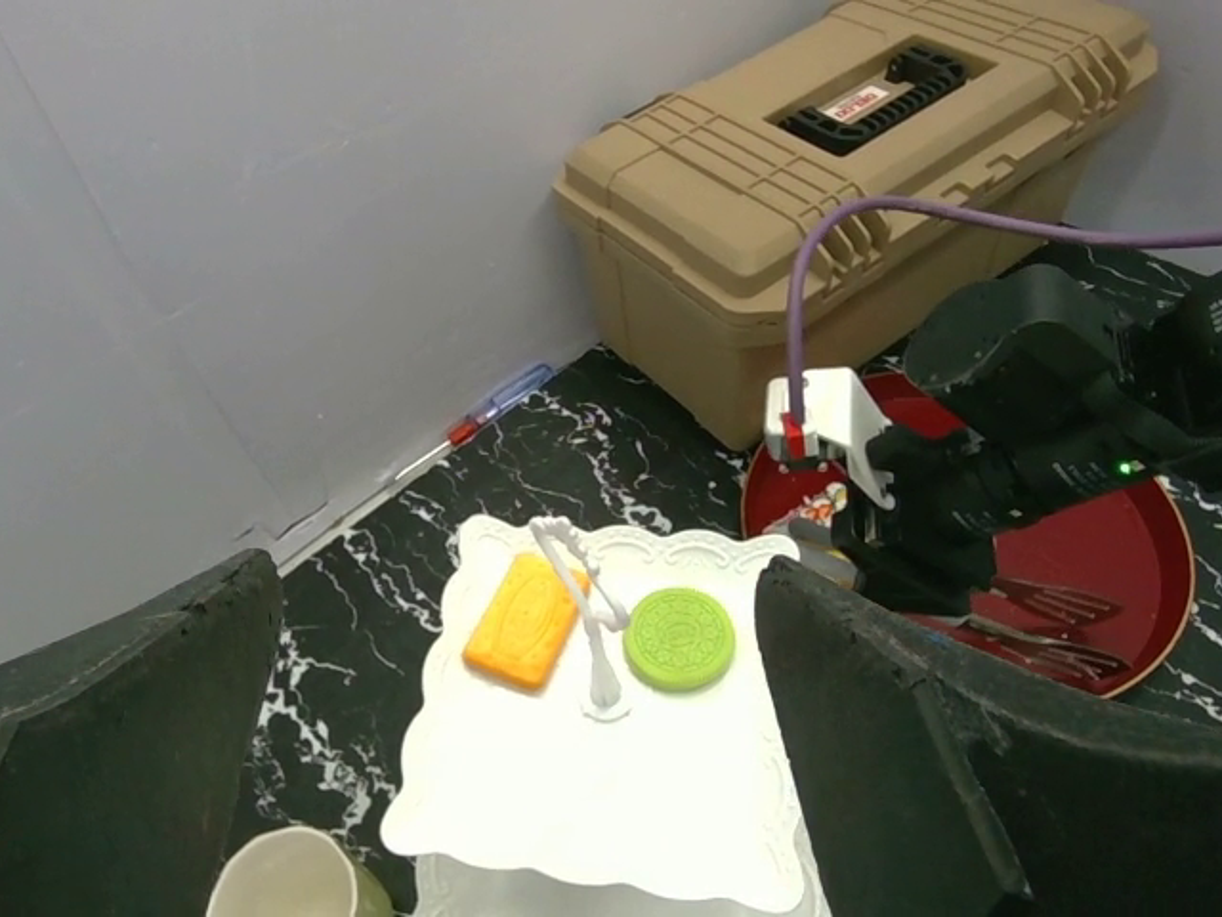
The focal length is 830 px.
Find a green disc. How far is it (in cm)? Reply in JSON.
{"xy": [680, 635], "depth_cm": 32.9}
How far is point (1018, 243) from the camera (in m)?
0.75
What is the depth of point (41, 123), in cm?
45.5
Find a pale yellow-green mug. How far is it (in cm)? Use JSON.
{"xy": [291, 877], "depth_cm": 46.4}
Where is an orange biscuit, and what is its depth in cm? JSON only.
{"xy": [522, 631], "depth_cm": 34.0}
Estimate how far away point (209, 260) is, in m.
0.56
